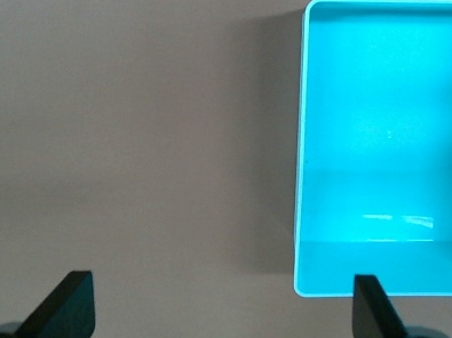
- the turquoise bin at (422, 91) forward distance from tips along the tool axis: 14.6 inches.
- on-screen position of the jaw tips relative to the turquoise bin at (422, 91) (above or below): Below.
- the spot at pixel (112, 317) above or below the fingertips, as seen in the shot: Below.
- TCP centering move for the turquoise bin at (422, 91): Right: 8.4 inches and up: 2.1 inches.
